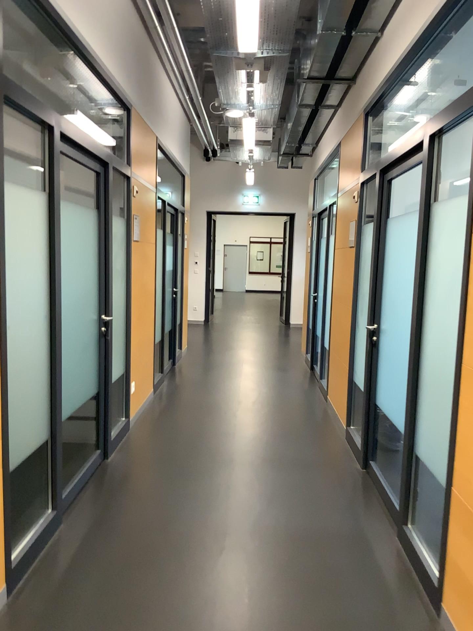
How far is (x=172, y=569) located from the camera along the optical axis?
8.02 ft

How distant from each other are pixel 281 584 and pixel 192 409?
268cm

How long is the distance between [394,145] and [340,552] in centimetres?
228

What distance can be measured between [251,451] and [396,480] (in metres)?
1.42

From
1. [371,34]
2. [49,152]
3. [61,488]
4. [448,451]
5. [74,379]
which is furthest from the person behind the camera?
[371,34]

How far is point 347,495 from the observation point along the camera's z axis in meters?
3.26

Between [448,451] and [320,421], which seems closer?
[448,451]

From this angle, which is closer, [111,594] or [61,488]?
[111,594]

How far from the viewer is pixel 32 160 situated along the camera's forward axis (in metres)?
2.25

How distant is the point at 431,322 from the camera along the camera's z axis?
2.47m

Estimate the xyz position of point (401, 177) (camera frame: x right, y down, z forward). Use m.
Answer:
(0.95, -0.79, 3.06)

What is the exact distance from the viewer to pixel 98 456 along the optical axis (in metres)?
3.58

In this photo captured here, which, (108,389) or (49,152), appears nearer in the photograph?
(49,152)

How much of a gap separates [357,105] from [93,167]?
6.95 ft

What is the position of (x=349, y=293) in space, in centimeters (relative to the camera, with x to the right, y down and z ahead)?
(92, -17, 431)

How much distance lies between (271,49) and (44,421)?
363cm

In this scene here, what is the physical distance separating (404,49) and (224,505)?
2762 mm

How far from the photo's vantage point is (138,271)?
4.44 meters

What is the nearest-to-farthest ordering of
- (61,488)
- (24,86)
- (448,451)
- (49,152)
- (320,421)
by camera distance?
(448,451), (24,86), (49,152), (61,488), (320,421)

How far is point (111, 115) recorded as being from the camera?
3.68m

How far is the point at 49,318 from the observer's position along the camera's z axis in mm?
2486

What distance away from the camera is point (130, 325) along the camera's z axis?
4.38 metres

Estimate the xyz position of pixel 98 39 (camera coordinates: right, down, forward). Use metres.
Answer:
(-0.88, -1.74, 3.34)
